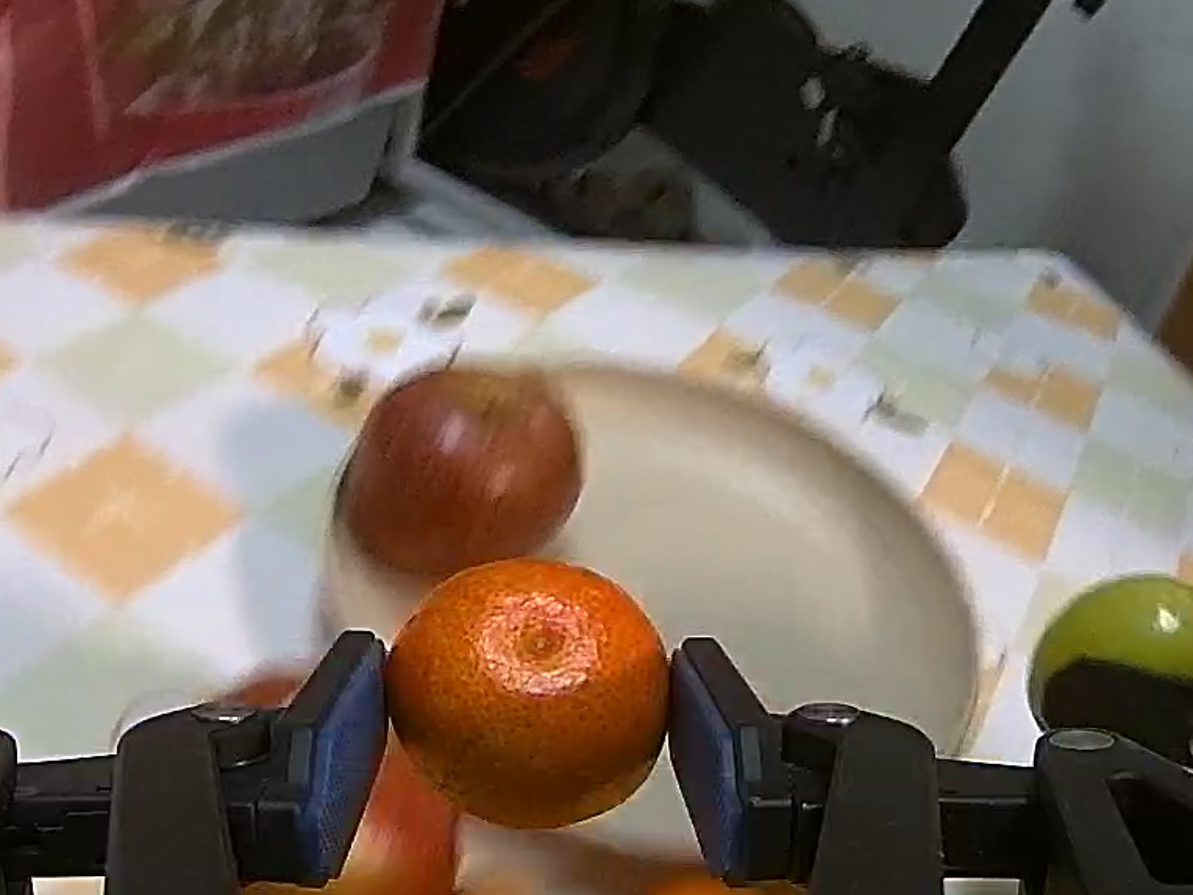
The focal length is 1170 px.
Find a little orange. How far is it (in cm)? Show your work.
Location: (531, 672)
Edge pixels: (527, 559), (527, 827)
Size in the image = 827 - 559 = 268 px
True size ≈ 3.5 cm
Distance from the camera = focal length * true size / size in the image = 1170 * 3.5 / 268 = 15.3 cm
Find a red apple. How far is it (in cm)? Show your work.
Location: (462, 467)
Edge pixels: (338, 493), (578, 441)
Size in the image = sqrt((578 - 338)^2 + (493 - 441)^2) = 246 px
True size ≈ 6.8 cm
Distance from the camera = focal length * true size / size in the image = 1170 * 6.8 / 246 = 32.3 cm
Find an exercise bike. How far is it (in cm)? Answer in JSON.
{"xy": [575, 38], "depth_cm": 136.4}
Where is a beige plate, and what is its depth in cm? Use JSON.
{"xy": [731, 517], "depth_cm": 38.3}
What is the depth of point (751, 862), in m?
0.10
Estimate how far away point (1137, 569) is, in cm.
40.7
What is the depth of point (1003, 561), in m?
0.40
